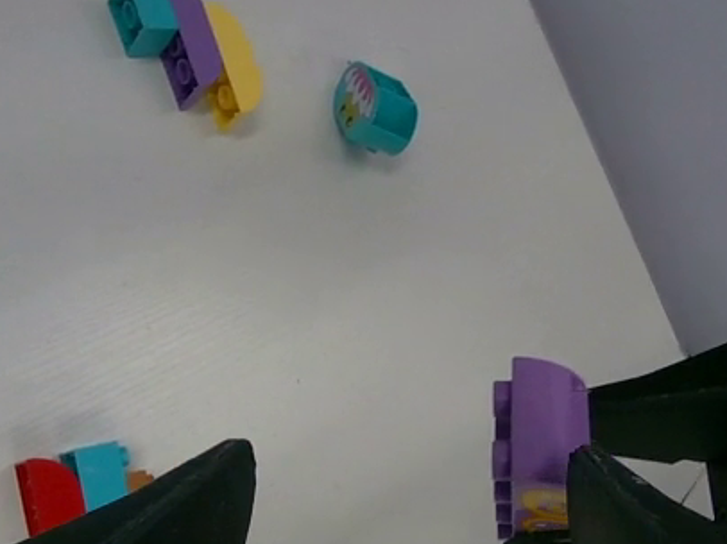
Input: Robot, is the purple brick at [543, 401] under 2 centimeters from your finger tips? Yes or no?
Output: no
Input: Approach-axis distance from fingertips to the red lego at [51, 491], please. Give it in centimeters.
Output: Close to 6.9 centimeters.
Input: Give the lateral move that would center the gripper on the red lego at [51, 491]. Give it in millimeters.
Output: Probably 158 millimeters left.
